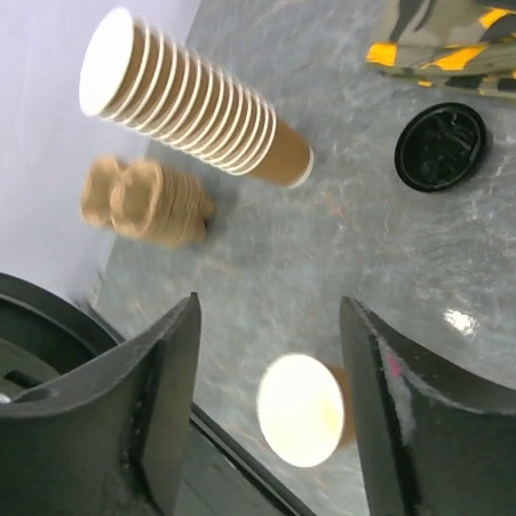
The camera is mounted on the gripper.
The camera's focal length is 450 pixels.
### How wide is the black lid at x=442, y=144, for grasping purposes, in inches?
approx. 3.5 inches

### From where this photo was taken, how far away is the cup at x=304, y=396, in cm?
approx. 37.6 centimeters

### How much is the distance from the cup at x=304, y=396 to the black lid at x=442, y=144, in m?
approx. 0.272 meters

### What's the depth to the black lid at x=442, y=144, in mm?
approx. 438 millimeters

